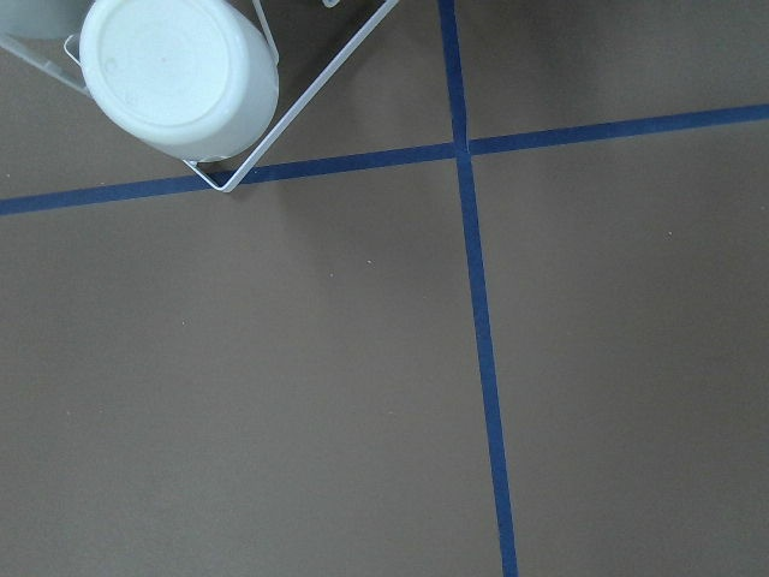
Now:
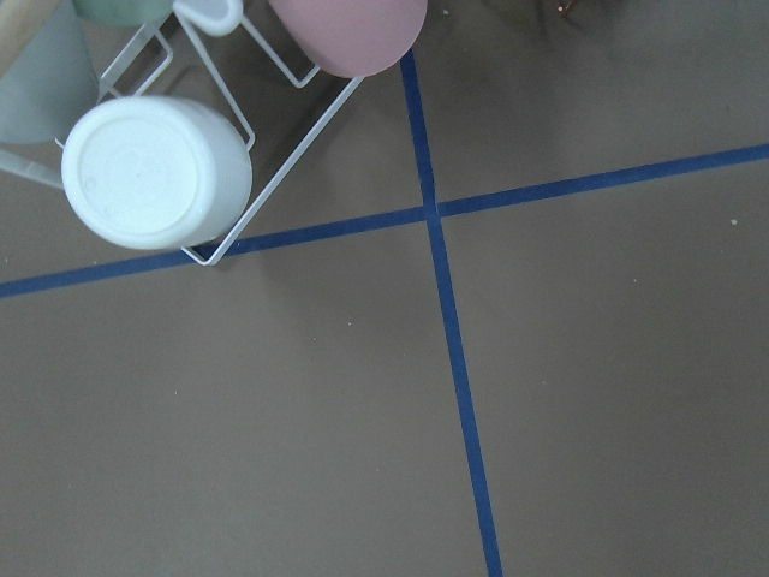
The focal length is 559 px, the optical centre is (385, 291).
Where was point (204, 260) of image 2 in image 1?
[219, 186]
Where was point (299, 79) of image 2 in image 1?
[329, 0]
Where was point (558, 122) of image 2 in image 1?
[601, 60]
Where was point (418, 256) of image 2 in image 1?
[445, 196]
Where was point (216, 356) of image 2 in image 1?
[228, 289]
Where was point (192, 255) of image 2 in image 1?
[207, 180]
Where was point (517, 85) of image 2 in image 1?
[561, 19]
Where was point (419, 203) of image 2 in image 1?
[449, 140]
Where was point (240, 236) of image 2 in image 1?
[258, 163]
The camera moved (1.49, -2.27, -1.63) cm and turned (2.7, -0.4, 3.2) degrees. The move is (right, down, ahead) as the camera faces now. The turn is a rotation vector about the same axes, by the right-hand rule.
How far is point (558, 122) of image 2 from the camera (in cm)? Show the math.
Match in image 1: (601, 60)
Lens distortion: small
Without the rotation = (601, 60) rotated by (-2.7, 0.4, -3.2) degrees = (589, 78)
Shift in y = 78 − 122 = -44 px
Pixels from centre = 78 − 291 = -213 px
Depth = (focal length × move down − pixels from centre × move ahead) / shift = (559 × (-2.27) − (-213) × (-1.63)) / (-44) = (-1268.93 − 347.19) / (-44) = -1616.12 / (-44) = 36.7 cm
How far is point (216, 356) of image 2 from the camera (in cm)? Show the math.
Match in image 1: (228, 289)
Lens distortion: small
Without the rotation = (228, 289) rotated by (-2.7, 0.4, -3.2) degrees = (233, 324)
Shift in y = 324 − 356 = -32 px
Pixels from centre = 324 − 291 = 33 px
Depth = (focal length × move down − pixels from centre × move ahead) / shift = (559 × (-2.27) − 33 × (-1.63)) / (-32) = (-1268.93 − (-53.79)) / (-32) = -1215.14 / (-32) = 38.0 cm
